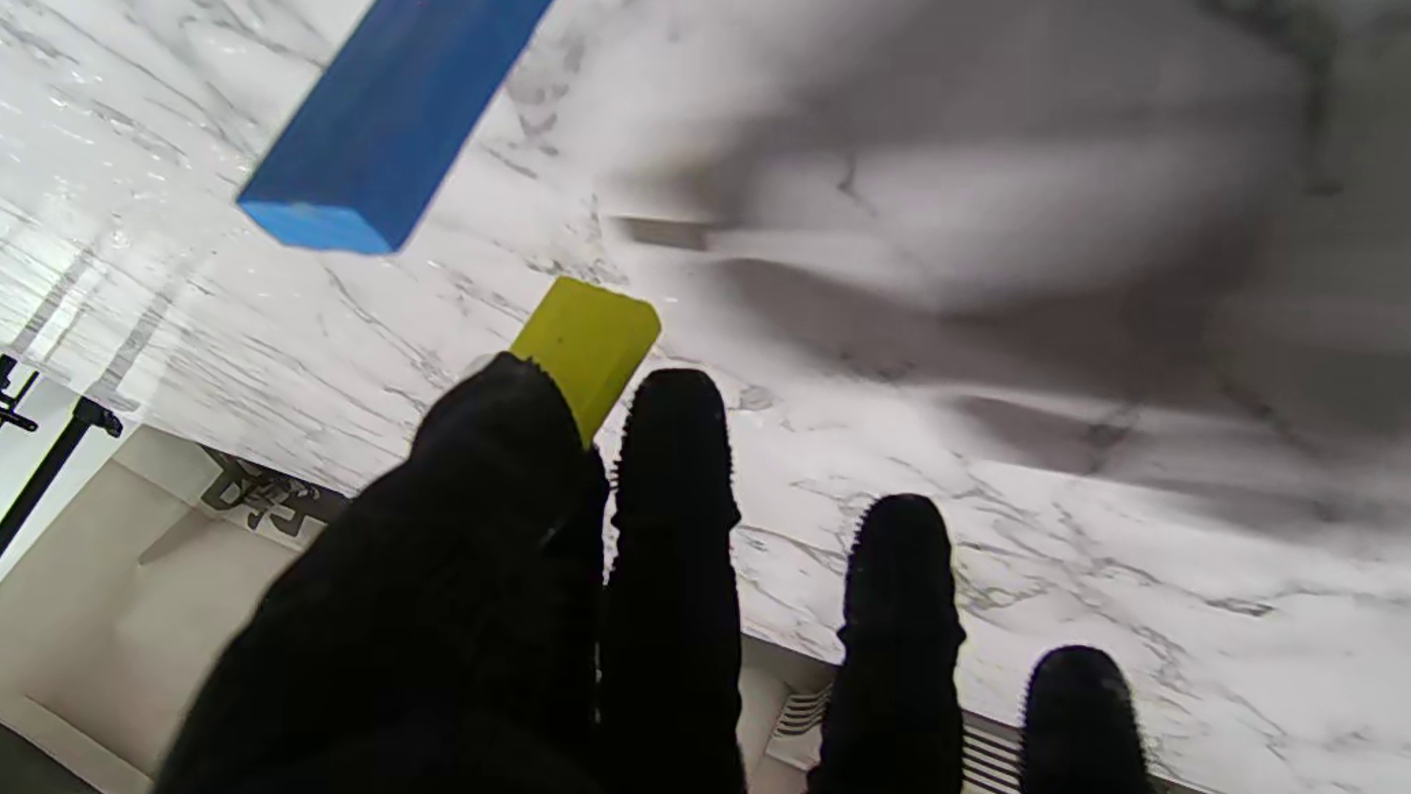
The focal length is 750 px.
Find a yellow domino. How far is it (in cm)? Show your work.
Location: (589, 333)
Edges: (529, 318), (627, 381)
Size in pixels = √((627 - 529)² + (381 - 318)²) = 117 px
True size ≈ 1.9 cm
Depth = focal length × true size / size in pixels = 750 × 1.9 / 117 = 12.2 cm
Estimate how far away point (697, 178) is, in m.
0.111
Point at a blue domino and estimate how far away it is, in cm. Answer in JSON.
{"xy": [341, 187], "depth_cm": 7.0}
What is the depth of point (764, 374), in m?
0.160
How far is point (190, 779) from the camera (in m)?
0.057
